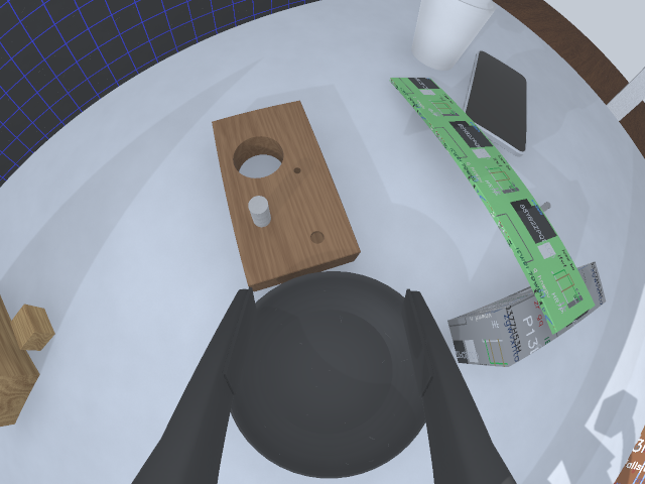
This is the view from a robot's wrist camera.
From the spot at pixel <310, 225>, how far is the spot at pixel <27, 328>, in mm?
215
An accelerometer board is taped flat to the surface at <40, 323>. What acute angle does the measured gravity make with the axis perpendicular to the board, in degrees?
90
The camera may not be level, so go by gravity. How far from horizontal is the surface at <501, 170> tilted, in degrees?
14
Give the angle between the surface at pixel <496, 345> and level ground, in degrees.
90
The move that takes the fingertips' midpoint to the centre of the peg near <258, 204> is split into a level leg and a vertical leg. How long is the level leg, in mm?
62
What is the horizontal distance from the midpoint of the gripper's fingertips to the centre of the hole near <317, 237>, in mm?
43
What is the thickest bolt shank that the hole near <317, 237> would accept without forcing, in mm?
8
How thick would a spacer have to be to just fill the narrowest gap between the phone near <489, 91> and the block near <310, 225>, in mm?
145
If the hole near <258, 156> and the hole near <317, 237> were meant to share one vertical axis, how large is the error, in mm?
66
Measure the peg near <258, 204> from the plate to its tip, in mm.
19
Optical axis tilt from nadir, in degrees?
19
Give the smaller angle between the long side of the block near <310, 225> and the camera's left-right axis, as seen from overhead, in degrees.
71
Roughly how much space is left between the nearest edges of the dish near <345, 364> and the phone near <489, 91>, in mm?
179
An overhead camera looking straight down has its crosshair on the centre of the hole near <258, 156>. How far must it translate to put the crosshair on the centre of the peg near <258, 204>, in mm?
44
